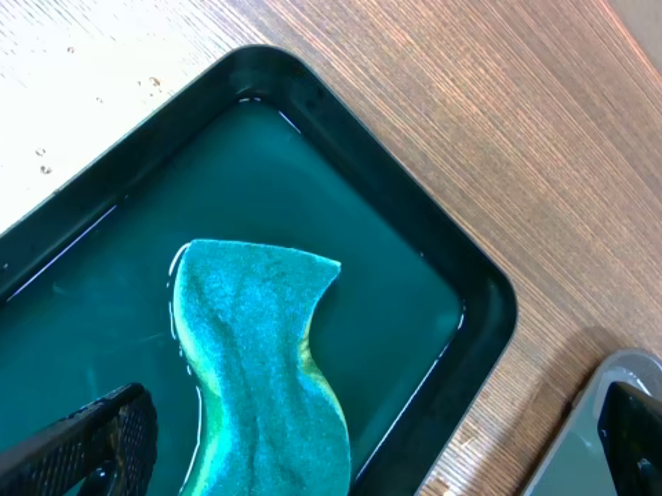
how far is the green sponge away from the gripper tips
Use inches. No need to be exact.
4 inches
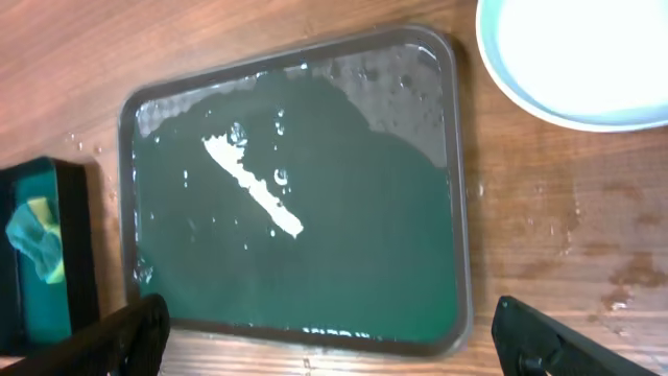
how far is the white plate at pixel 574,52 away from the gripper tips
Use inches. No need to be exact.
11 inches
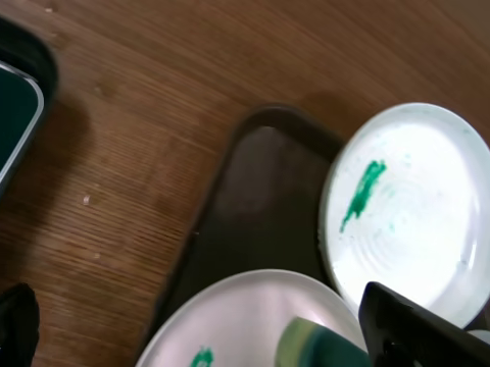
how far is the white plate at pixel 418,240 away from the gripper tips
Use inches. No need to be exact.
11 inches
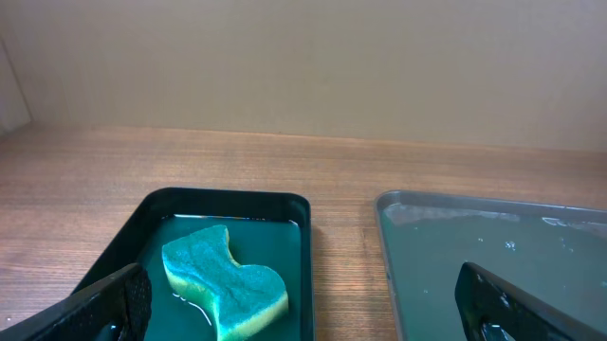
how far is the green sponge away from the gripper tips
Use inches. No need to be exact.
7 inches
